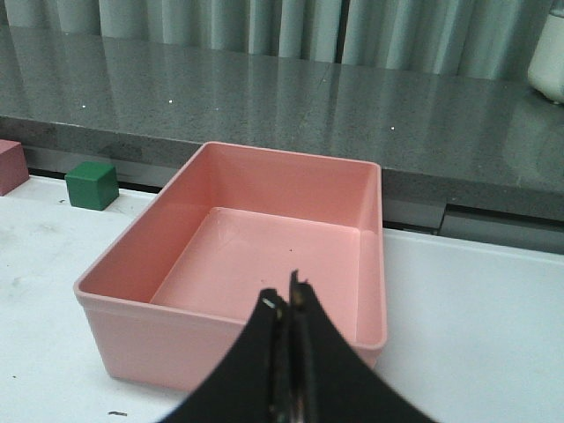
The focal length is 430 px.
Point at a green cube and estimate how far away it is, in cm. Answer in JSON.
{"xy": [92, 181], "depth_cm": 59.0}
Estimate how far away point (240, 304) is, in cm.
46.0
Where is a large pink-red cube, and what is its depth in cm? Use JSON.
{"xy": [14, 174], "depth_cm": 64.6}
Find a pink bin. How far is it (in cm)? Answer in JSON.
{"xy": [248, 215], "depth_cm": 61.5}
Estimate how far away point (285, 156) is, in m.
0.575
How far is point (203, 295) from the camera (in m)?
0.468
